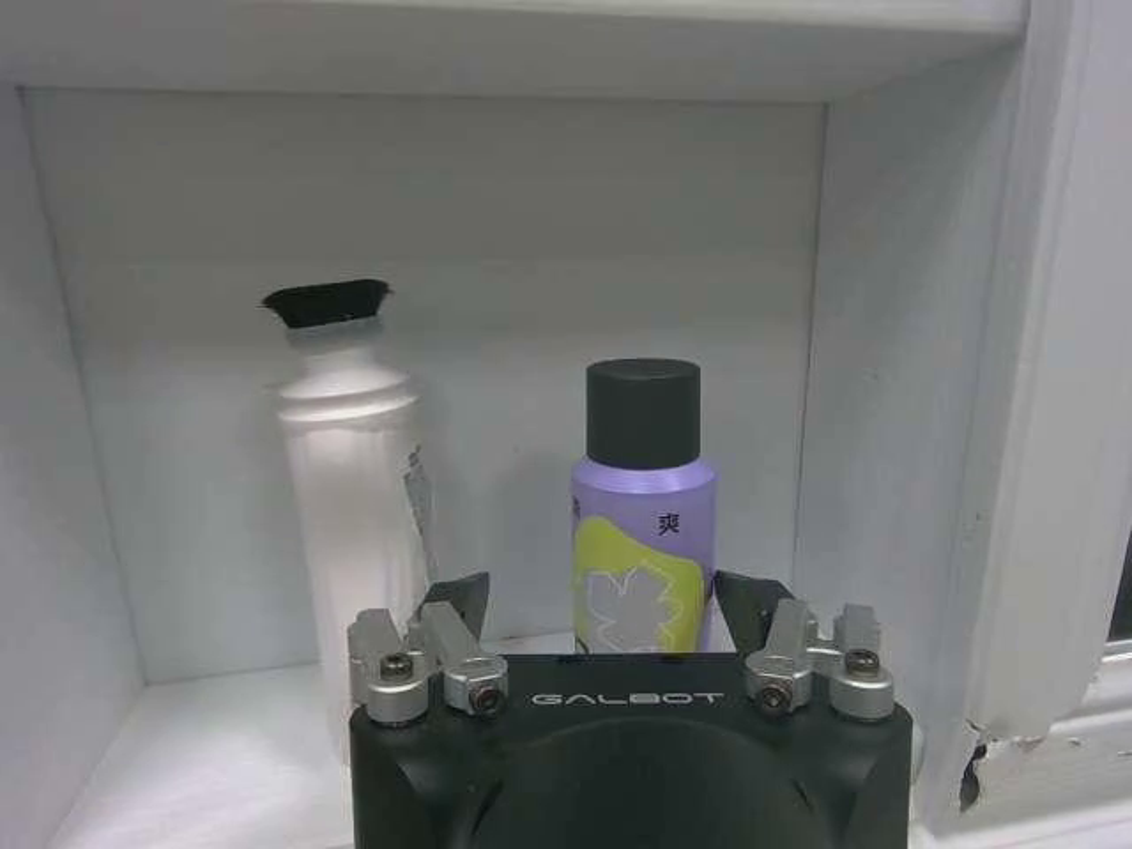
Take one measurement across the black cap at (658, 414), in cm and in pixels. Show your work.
True span ≈ 3.2 cm
Edges: (588, 414), (699, 414)
Span in the image = 699 - 588 = 111 px
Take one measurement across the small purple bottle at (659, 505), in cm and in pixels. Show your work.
True span ≈ 4.1 cm
Edges: (573, 505), (713, 505)
Span in the image = 713 - 573 = 140 px
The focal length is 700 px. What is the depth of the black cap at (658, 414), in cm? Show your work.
Depth = focal length * true span / span in the image = 700 * 3.2 / 111 = 20.2 cm
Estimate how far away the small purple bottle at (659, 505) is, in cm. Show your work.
Depth = focal length * true span / span in the image = 700 * 4.1 / 140 = 20.5 cm
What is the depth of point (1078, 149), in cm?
16.5
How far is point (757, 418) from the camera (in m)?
0.289
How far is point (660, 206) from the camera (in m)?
0.259
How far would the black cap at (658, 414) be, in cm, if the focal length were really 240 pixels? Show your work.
Depth = focal length * true span / span in the image = 240 * 3.2 / 111 = 6.9 cm
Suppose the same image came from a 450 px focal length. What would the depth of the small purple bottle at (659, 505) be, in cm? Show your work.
Depth = focal length * true span / span in the image = 450 * 4.1 / 140 = 13.2 cm
